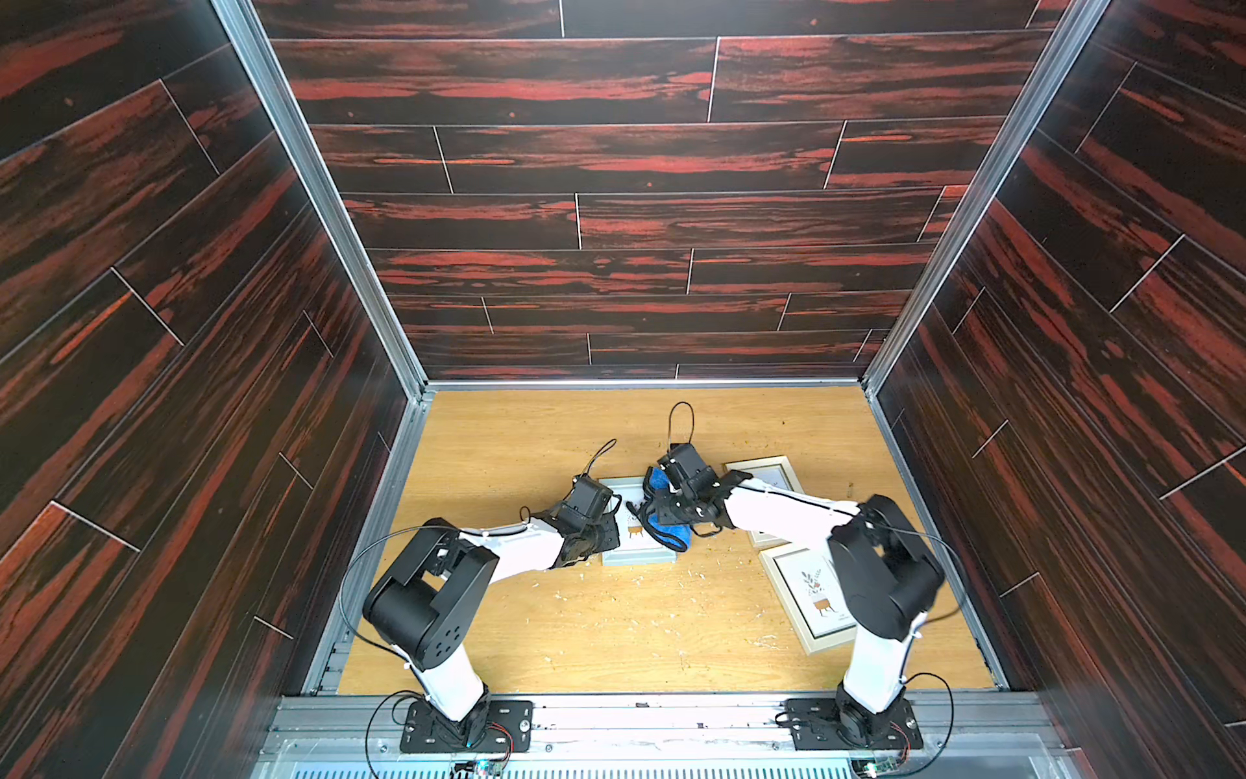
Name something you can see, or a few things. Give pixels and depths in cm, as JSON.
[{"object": "aluminium front rail", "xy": [307, 737], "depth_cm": 74.3}]
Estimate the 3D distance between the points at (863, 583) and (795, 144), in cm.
72.3
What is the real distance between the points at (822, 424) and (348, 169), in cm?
111.2
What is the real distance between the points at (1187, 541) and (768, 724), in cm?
58.7
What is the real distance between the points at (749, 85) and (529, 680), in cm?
102.3
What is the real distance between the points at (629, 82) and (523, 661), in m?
0.96
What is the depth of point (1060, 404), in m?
0.72
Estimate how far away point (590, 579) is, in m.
0.91
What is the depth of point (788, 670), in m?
0.81
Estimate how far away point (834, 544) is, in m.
0.50
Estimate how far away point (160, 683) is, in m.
0.57
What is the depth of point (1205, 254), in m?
0.54
